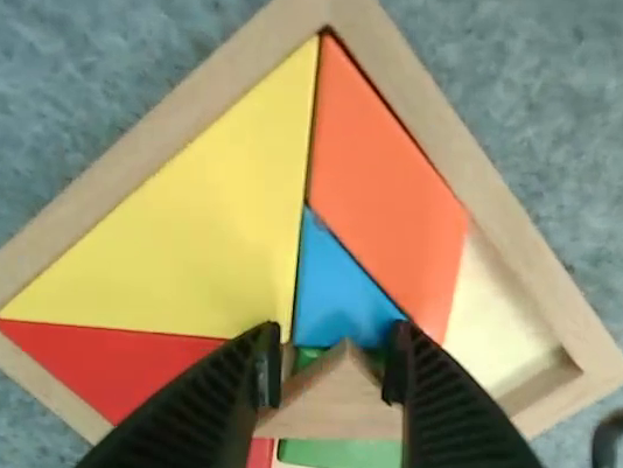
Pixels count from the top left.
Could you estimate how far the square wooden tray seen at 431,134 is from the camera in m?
0.109

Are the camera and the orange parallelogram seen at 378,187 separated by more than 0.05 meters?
Yes.

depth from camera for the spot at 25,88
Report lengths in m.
0.116

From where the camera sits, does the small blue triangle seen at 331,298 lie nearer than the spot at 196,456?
No.

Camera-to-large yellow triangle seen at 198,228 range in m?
0.116

